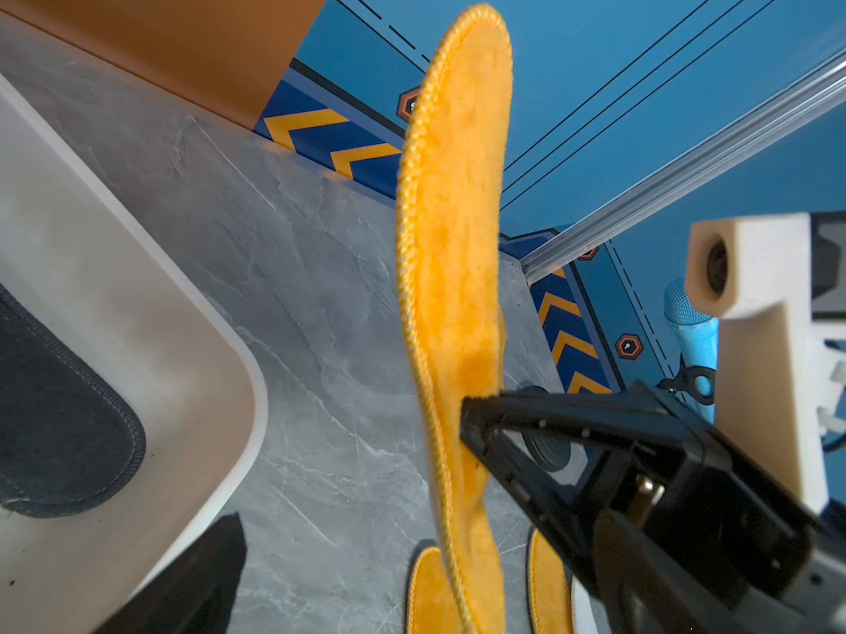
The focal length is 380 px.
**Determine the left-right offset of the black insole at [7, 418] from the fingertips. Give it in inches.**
7.5 left

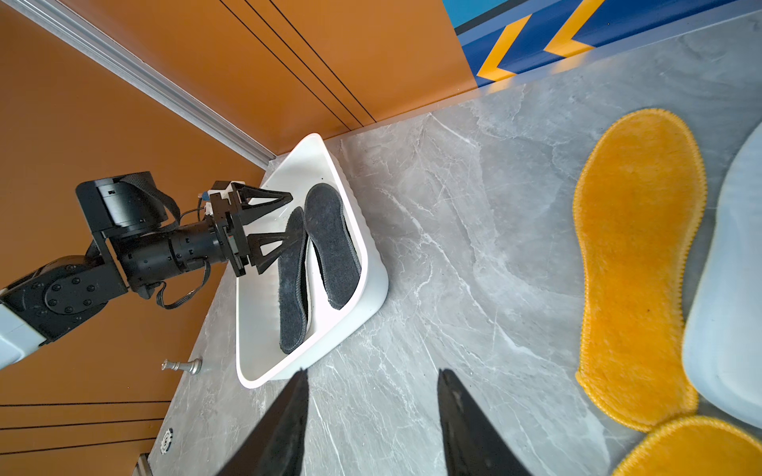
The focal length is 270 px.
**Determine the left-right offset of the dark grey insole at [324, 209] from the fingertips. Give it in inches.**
3.5 left

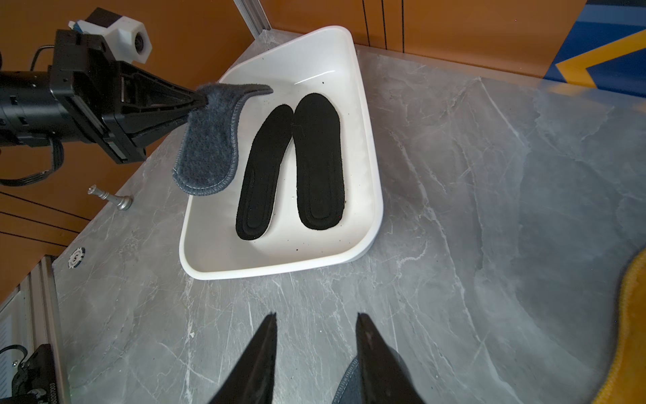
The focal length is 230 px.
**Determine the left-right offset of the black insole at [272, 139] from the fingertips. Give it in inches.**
3.0 left

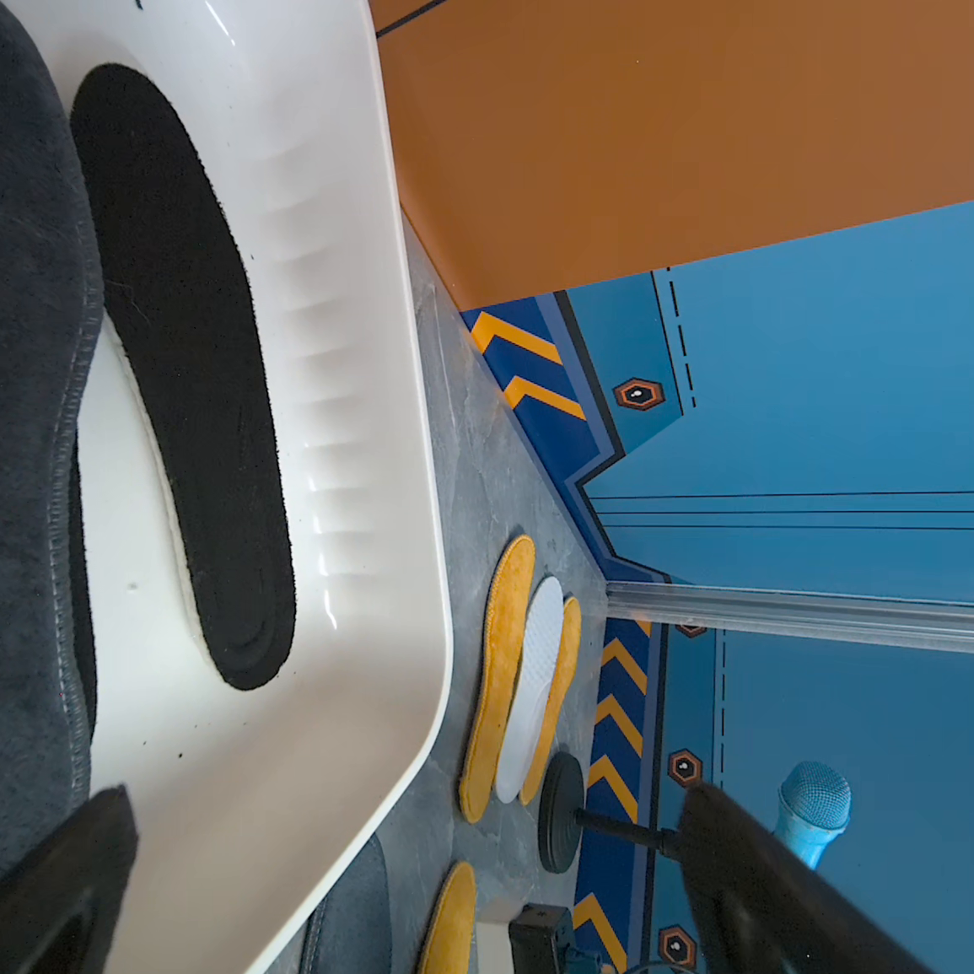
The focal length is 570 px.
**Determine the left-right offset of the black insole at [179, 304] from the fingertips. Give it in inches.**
3.7 left

